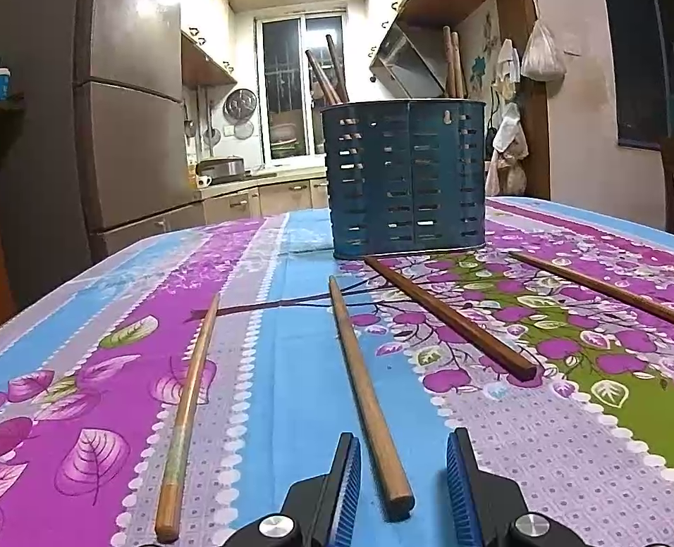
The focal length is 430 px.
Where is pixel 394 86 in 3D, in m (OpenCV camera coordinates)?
(0.402, -1.478, 3.163)

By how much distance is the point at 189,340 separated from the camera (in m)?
0.248

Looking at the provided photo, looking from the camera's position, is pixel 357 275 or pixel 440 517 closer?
pixel 440 517

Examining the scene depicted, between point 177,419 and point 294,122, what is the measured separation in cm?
377.2

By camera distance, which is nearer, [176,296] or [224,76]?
[176,296]

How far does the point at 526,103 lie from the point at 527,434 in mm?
1699

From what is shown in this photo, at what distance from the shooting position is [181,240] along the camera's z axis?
0.660 meters

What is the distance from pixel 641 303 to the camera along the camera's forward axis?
21.5 cm

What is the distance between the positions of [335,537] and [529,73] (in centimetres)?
168.3

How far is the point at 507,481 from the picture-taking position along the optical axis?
8.4 cm

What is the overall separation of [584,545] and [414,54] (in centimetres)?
266.3

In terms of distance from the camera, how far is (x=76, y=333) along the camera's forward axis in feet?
0.956

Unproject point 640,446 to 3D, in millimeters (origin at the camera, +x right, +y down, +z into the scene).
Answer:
(98, 55, 108)

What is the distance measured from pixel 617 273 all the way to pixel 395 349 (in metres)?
0.208

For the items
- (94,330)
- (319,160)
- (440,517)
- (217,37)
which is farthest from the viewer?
(319,160)

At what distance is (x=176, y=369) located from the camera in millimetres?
210

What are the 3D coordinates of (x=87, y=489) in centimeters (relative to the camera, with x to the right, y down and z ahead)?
(-9.3, 7.2, 12.3)

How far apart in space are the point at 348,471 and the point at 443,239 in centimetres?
30.8

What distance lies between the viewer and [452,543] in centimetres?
9.1

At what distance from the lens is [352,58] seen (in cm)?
349.6

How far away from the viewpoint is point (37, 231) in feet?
2.839

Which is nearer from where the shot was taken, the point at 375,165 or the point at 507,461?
the point at 507,461

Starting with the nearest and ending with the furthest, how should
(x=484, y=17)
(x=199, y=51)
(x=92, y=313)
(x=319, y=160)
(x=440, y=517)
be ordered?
(x=440, y=517) → (x=92, y=313) → (x=484, y=17) → (x=199, y=51) → (x=319, y=160)
